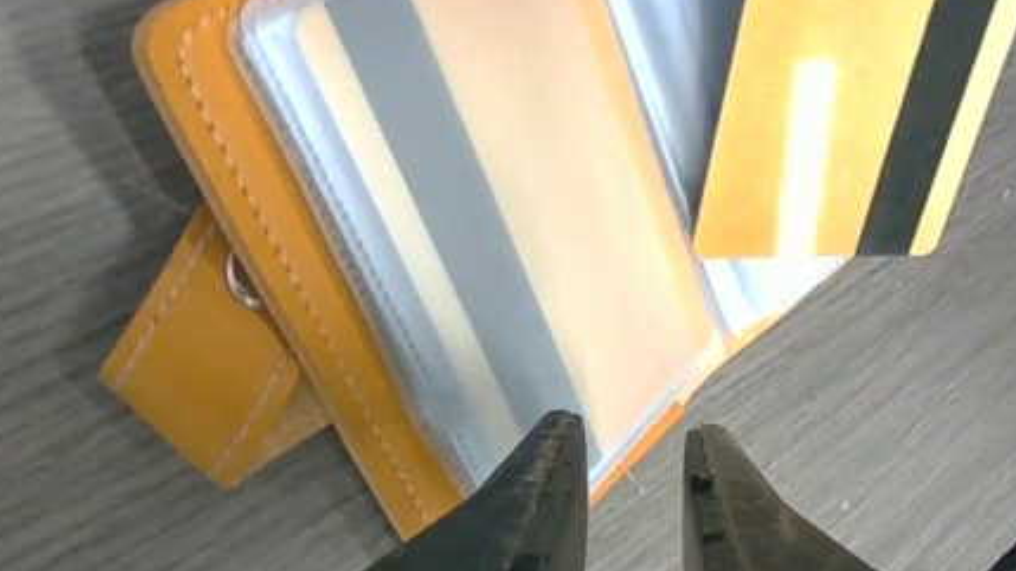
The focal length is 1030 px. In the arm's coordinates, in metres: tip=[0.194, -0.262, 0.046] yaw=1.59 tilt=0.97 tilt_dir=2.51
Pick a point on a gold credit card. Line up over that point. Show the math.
Gold credit card: pixel (879, 24)
Where the gripper would land: (502, 399)
Offset right in the picture: about 0.053 m
Offset up in the picture: about 0.063 m
Picture right, in the arm's axes = (cos(yaw), sin(yaw)) = (cos(1.59), sin(1.59)) = (-0.019, 1.000)
Picture up, in the arm's axes = (-sin(yaw), cos(yaw)) = (-1.000, -0.019)
Move = offset right * picture right + offset up * picture up = 0.053 * (-0.019, 1.000) + 0.063 * (-1.000, -0.019) = (-0.064, 0.052) m
Goal = tip + move = (0.194, -0.262) + (-0.064, 0.052) = (0.130, -0.210) m
Length of the move = sqrt((-0.064)^2 + 0.052^2) = 0.082 m
Lined up before moving (within 0.02 m)? 0.082 >= 0.02, so no
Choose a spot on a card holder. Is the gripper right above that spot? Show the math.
Card holder: pixel (434, 84)
Where the gripper would land: (502, 399)
Offset right in the picture: about -0.020 m
Offset up in the picture: about 0.051 m
Picture right, in the arm's axes = (cos(yaw), sin(yaw)) = (cos(1.59), sin(1.59)) = (-0.019, 1.000)
Picture up, in the arm's axes = (-sin(yaw), cos(yaw)) = (-1.000, -0.019)
Move = offset right * picture right + offset up * picture up = -0.020 * (-0.019, 1.000) + 0.051 * (-1.000, -0.019) = (-0.051, -0.021) m
Goal = tip + move = (0.194, -0.262) + (-0.051, -0.021) = (0.143, -0.283) m
Length of the move = sqrt((-0.051)^2 + (-0.021)^2) = 0.055 m
Lined up (within 0.02 m)? 0.055 >= 0.02, so no
